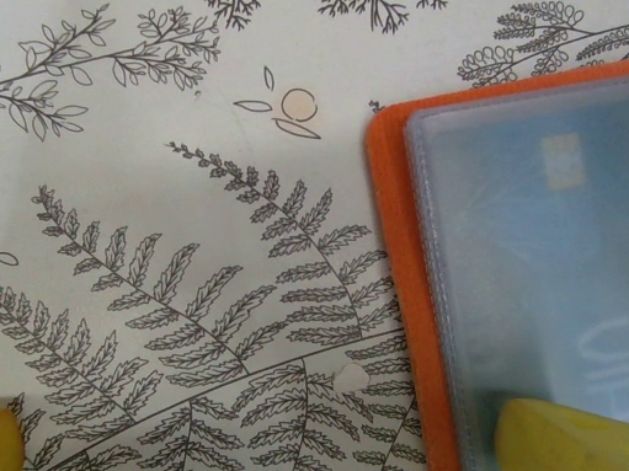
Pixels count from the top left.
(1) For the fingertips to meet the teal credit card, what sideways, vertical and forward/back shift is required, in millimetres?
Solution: 53 mm to the right, 44 mm up, 21 mm forward
